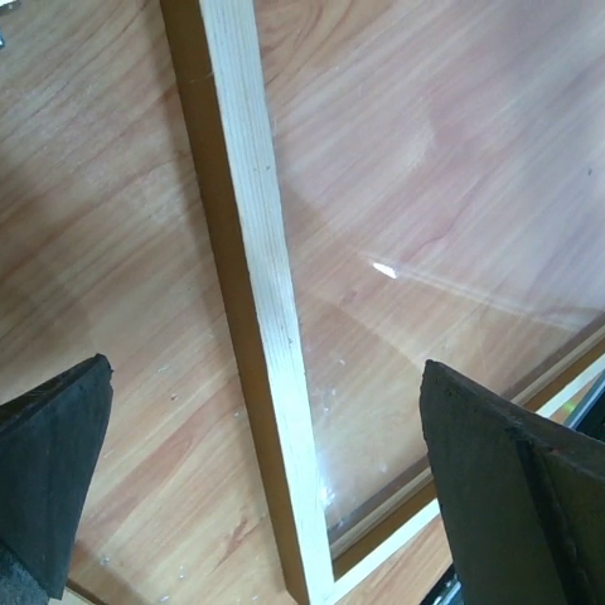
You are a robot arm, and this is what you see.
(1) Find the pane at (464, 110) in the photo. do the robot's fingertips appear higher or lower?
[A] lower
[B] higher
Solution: A
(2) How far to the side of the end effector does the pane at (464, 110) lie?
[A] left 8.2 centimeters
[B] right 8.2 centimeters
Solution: B
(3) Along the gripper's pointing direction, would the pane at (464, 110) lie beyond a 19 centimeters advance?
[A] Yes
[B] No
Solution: B
